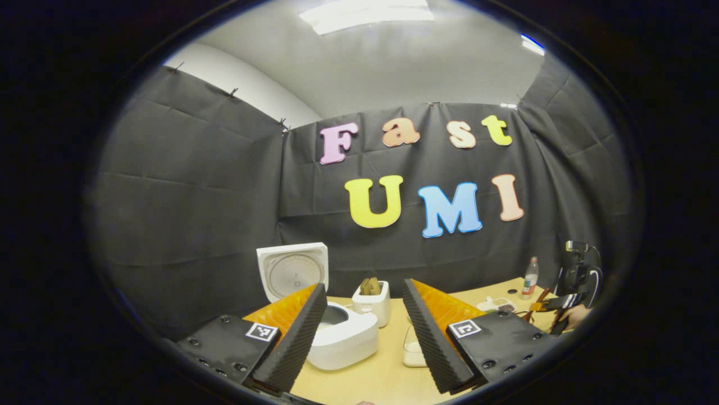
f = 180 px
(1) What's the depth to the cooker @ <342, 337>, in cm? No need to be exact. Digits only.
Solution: 31
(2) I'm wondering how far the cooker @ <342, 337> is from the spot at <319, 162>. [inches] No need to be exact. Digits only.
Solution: 47
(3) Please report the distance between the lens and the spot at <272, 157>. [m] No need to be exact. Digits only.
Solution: 1.28
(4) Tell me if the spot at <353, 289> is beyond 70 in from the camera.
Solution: no
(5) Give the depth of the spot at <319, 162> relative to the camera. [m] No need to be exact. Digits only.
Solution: 1.25
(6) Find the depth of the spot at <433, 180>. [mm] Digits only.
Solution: 968
